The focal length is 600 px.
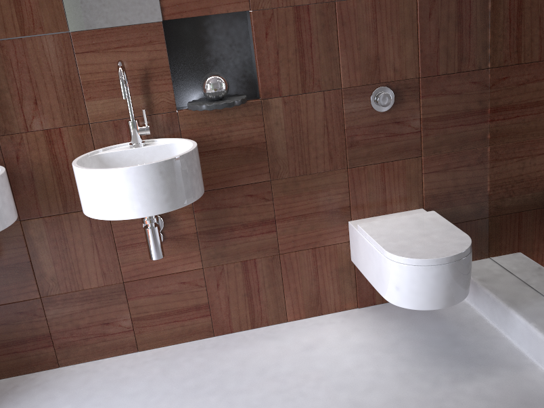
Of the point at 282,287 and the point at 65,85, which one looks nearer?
the point at 65,85

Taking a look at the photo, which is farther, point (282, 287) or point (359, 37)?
point (282, 287)

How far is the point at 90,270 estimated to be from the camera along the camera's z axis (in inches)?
91.9

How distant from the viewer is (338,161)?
7.85 feet

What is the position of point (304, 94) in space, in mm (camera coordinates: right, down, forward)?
(125, -417, 2291)

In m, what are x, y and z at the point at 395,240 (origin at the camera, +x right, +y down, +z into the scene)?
(0.45, 0.13, 2.16)

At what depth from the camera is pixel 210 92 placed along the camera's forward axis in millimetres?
2171

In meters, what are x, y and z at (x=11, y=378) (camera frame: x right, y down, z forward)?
(-1.04, 0.70, 2.39)

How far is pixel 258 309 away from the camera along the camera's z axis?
8.26 ft

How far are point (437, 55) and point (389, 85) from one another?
0.22 metres

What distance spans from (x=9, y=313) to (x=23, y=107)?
80cm

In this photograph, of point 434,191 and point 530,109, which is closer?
point 530,109

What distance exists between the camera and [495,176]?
2.47m

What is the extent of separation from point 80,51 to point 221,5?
1.70ft

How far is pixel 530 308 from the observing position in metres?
2.20

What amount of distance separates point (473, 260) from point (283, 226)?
0.88 metres

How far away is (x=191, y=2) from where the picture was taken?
2124 millimetres

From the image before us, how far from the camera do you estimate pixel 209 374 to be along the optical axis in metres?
2.26

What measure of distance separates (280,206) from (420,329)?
2.45 ft

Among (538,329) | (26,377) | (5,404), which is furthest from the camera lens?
(26,377)

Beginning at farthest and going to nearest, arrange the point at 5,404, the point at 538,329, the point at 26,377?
the point at 26,377 → the point at 5,404 → the point at 538,329

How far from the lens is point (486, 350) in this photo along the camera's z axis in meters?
2.20

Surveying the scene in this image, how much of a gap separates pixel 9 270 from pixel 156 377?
0.69m
